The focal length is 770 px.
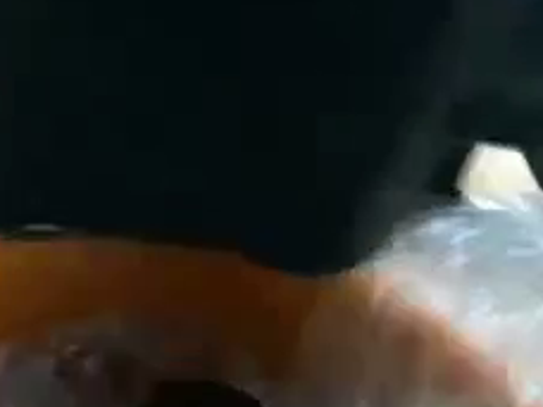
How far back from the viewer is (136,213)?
6.9 cm

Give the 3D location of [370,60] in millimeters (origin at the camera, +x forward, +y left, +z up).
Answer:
(62, -7, 11)

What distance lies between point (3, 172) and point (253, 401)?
4.8cm

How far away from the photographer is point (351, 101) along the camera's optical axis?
6.5cm

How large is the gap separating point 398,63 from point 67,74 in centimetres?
2.5

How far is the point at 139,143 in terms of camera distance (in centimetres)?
6.5

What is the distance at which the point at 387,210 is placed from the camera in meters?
0.073

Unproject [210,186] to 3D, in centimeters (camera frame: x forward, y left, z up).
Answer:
(6.8, 0.6, 0.1)

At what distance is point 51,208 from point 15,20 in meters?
0.017

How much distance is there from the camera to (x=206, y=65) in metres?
0.061

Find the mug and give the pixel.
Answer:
(82, 312)

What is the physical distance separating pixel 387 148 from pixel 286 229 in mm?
12

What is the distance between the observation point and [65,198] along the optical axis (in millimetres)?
67

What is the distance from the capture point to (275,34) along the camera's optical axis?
6.0 centimetres

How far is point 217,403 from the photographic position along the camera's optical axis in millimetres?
95
